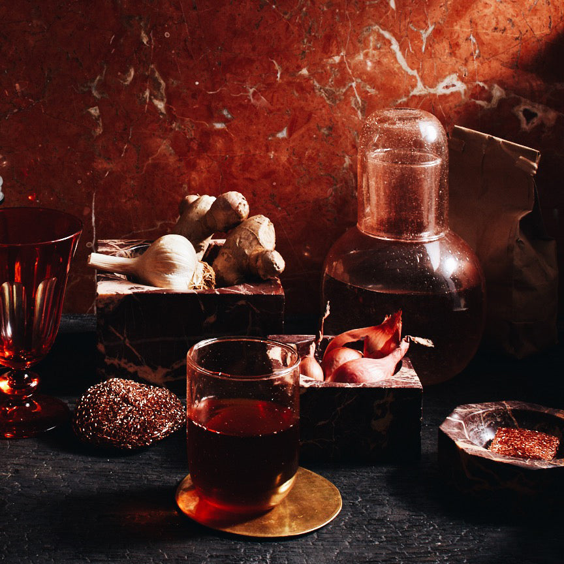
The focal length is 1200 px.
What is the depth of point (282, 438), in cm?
71.4
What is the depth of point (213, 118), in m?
0.976
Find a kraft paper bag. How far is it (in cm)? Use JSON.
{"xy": [505, 238], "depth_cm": 91.9}
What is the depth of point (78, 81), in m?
0.961
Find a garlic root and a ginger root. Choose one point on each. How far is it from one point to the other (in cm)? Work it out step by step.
Garlic root: at (156, 263), depth ≈ 87.0 cm
Ginger root: at (209, 217), depth ≈ 91.6 cm
Gap across the image ≈ 5.1 cm
Depth gap = 91.6 − 87.0 = 4.6 cm
Straight-line distance = √(gap across the image² + depth gap²) = √(5.1² + 4.6²) = 6.9 cm
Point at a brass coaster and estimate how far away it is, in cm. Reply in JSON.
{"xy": [276, 521], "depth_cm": 72.3}
